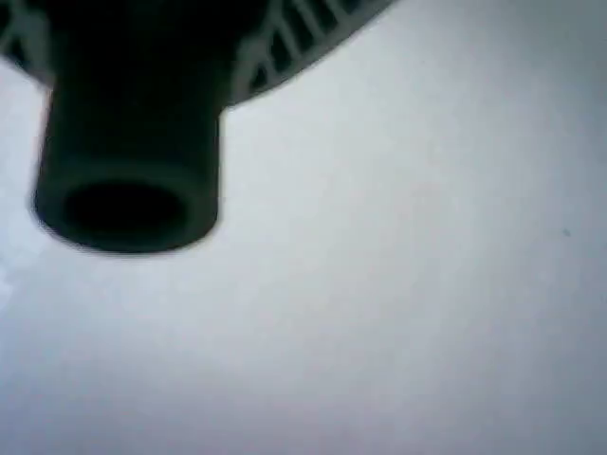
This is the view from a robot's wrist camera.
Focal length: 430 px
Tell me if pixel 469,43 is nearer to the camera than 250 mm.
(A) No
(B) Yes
B
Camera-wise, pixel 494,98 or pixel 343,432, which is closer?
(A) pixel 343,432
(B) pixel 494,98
B
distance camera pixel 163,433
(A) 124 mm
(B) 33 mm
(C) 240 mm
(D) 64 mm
C
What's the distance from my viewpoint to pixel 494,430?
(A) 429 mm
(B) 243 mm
B
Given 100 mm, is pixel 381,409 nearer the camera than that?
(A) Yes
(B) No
B
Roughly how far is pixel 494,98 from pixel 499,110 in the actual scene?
6 mm
